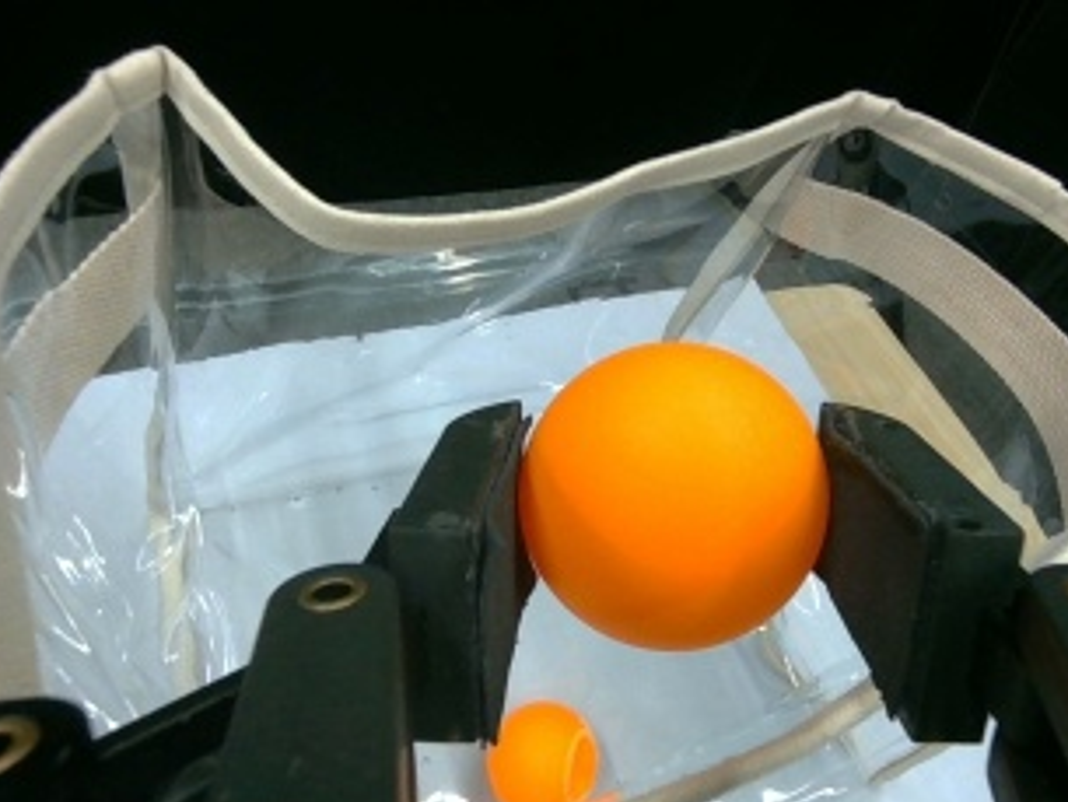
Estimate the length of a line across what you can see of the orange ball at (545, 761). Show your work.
True size ~ 3.8 cm
Edges: (488, 761), (597, 761)
Apparent size = 597 - 488 = 109 px
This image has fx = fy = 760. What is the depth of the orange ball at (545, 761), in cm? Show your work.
Distance from the camera = focal length * true size / apparent size = 760 * 3.8 / 109 = 26.5 cm
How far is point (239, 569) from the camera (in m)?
0.315
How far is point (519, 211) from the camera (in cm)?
17.4
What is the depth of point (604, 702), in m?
0.312
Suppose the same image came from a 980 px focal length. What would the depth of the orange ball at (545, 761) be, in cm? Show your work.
Distance from the camera = focal length * true size / apparent size = 980 * 3.8 / 109 = 34.2 cm
